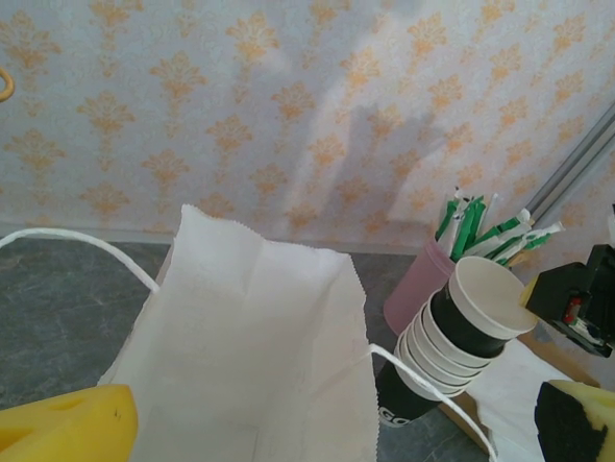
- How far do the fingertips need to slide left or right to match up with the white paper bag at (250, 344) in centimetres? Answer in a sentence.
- In the left-right direction, the white paper bag at (250, 344) is displaced from the claw by 6.6 cm to the left.
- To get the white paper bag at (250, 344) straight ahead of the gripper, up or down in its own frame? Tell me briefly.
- Shift down.
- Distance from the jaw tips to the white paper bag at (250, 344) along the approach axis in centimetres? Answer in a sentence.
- For the fingertips to be even with the white paper bag at (250, 344), the arm must advance 19.1 cm.
